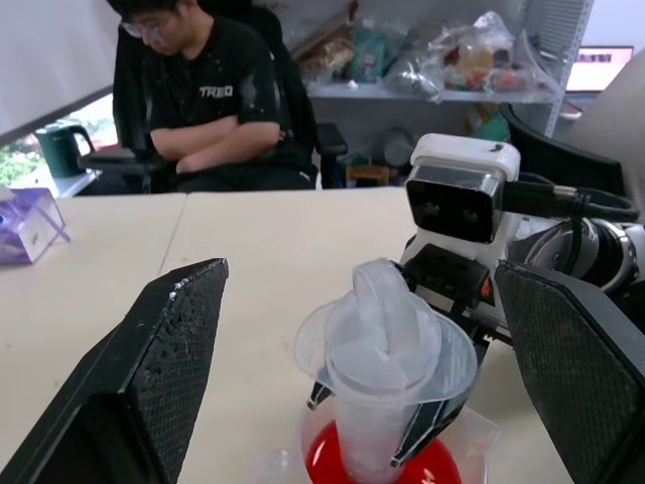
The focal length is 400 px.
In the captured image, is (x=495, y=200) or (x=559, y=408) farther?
(x=495, y=200)

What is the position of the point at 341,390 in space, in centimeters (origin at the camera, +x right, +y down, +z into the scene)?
(0.6, 4.9, 13.3)

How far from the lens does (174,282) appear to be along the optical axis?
0.250 feet

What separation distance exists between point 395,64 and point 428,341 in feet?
4.83

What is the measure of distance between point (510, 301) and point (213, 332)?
7.3cm

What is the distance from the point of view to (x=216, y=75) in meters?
1.00

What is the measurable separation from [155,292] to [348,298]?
78 millimetres

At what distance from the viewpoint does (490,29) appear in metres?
1.34

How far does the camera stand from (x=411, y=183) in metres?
0.19

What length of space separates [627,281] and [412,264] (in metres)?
0.19

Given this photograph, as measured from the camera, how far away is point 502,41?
133.5 cm

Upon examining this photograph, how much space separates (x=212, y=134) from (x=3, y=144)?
0.52 metres

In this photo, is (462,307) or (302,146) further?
(302,146)

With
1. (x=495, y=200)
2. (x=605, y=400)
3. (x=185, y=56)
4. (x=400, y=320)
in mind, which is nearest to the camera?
(x=605, y=400)

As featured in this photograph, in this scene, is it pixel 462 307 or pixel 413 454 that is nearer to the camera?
pixel 413 454

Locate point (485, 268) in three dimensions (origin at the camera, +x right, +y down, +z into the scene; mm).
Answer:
(84, 13, 206)

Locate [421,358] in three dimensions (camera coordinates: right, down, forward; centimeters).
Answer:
(3.2, 3.7, 12.9)

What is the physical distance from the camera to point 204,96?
3.343 feet

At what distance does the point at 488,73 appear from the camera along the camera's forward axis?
53.89 inches

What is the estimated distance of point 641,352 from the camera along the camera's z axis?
0.199 feet

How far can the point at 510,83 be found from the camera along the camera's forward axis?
4.520 feet

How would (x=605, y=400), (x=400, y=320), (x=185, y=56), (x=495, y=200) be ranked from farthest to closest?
(x=185, y=56) > (x=495, y=200) > (x=400, y=320) > (x=605, y=400)

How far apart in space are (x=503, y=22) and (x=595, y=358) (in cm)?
165.8
